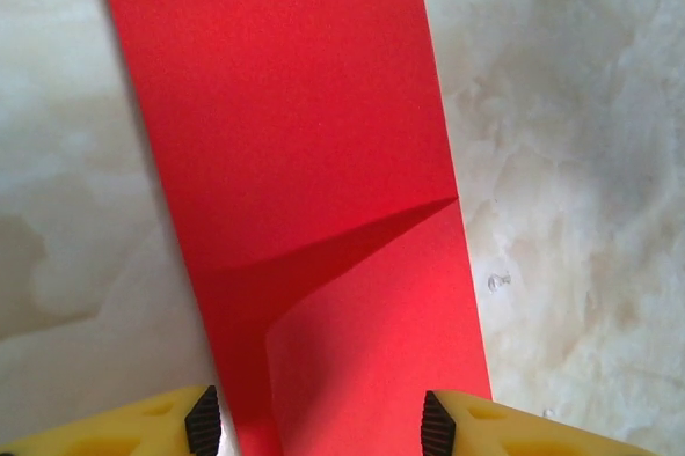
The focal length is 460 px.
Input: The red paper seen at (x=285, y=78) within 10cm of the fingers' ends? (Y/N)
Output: Y
